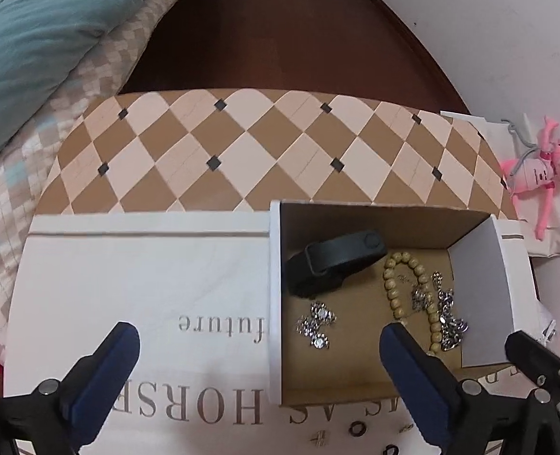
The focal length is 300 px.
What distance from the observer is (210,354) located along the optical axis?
20.0cm

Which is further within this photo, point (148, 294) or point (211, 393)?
point (148, 294)

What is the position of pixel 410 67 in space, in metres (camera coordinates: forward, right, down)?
(1.169, 0.640, -0.770)

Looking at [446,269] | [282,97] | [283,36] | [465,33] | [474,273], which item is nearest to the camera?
[474,273]

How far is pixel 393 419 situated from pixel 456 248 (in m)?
0.16

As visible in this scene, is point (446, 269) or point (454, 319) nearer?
point (454, 319)

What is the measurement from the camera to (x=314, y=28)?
1.24m

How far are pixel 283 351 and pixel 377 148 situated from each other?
22.5 cm

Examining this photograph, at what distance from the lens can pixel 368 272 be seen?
23.6cm

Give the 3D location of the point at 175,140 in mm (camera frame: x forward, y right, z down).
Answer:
(283, -107, -92)

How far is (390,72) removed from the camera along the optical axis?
112.2 cm

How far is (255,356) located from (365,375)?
0.09m

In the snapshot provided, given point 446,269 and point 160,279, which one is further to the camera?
point 446,269

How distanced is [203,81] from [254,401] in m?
1.09

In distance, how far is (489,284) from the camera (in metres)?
0.19

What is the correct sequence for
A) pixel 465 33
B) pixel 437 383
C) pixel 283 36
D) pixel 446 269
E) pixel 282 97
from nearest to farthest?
pixel 437 383
pixel 446 269
pixel 282 97
pixel 465 33
pixel 283 36

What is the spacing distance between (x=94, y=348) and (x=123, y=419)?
0.06 metres

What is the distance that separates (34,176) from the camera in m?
0.25

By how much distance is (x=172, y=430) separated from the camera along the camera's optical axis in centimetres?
17.0

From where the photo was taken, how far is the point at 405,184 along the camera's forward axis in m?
0.28

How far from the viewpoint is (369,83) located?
106.4 cm

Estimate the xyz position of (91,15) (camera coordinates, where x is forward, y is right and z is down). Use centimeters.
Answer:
(27.0, -25.7, -30.9)

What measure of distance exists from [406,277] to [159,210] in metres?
0.23
